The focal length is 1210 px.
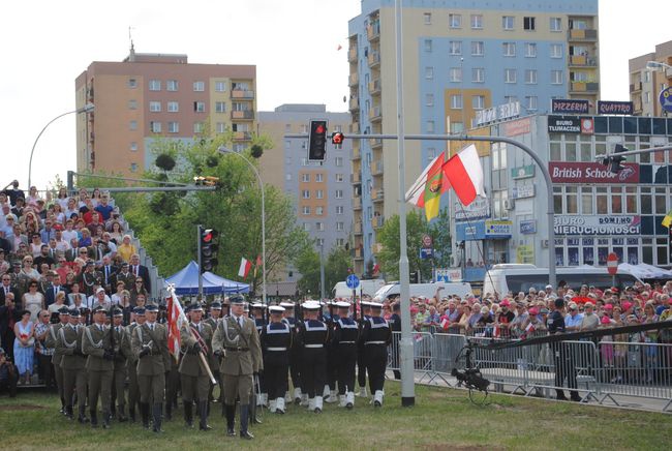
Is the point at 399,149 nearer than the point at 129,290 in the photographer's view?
Yes

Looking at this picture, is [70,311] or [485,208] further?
[485,208]

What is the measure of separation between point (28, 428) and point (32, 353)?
20.2 feet

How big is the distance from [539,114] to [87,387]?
57038 millimetres

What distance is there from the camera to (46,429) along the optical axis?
19.1m

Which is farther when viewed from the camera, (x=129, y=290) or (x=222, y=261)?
(x=222, y=261)

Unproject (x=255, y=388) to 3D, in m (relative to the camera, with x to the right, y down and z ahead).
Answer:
(-1.40, 2.85, 21.20)

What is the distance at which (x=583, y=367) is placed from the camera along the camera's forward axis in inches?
819

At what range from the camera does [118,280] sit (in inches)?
1055

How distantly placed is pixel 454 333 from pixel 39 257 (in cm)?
964

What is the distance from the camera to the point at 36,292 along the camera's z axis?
998 inches

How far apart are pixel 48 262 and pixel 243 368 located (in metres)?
10.6

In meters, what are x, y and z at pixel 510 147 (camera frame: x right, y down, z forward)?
(10.90, -4.88, 75.88)

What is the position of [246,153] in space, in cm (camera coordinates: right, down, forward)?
(-569, -457, 7719)

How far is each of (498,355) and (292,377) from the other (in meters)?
4.00

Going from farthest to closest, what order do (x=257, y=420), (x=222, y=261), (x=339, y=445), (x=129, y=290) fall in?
(x=222, y=261)
(x=129, y=290)
(x=257, y=420)
(x=339, y=445)

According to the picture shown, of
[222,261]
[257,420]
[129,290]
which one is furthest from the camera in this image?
[222,261]

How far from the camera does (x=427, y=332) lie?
27.8 metres

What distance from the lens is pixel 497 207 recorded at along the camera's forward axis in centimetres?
7844

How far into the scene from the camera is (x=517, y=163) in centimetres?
7525

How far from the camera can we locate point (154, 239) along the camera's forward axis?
72.9 meters

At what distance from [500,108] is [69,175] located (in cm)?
4149

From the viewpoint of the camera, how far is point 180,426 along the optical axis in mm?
18984
